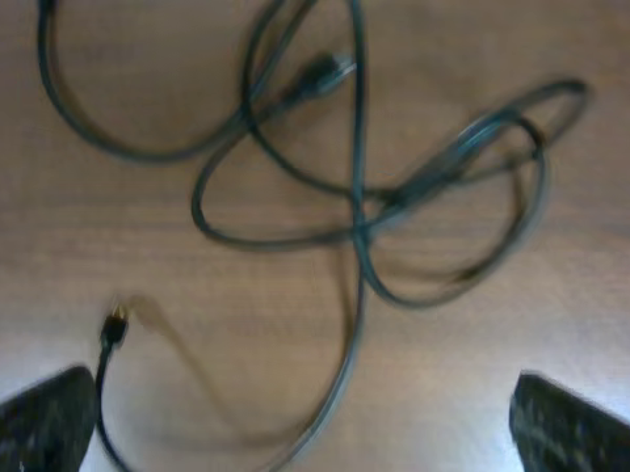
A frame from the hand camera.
How far away does pixel (335,273) sit from the point where this was shot? A rough figure will do.
Answer:
The distance between the lens and pixel (335,273) is 28 cm.
How far away from the viewer does pixel (628,72) sit? A rough figure will do.
Answer:
As far as I can tell, pixel (628,72) is 26 cm from the camera.
Is pixel (83,123) in excess of 17 cm from the lens?
Answer:
yes
